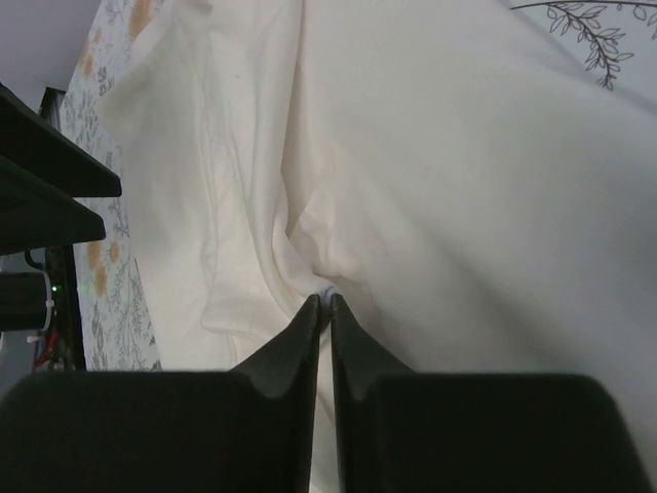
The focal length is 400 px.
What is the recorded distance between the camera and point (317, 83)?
18.5 cm

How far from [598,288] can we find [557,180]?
0.033 meters

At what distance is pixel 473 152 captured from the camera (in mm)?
134

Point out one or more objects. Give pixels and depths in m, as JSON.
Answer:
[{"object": "white t-shirt", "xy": [441, 154], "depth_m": 0.141}]

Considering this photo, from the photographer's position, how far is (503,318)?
0.121m

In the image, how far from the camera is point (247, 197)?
192mm

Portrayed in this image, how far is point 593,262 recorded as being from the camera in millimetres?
109

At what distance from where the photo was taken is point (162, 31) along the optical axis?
291 mm

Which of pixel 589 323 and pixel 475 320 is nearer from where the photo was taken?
pixel 589 323

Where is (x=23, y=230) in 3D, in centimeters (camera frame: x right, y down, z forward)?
(-14.1, -0.9, 18.4)

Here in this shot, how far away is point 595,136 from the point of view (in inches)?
4.37

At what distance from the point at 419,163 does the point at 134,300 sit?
260 mm

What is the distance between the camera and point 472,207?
131mm

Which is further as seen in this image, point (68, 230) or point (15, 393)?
point (68, 230)

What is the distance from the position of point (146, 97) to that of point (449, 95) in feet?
0.845

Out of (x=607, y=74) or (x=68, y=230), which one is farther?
(x=68, y=230)

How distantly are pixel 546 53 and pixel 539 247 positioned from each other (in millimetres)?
59

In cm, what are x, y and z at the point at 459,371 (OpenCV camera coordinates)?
(4.2, 3.9, 12.9)
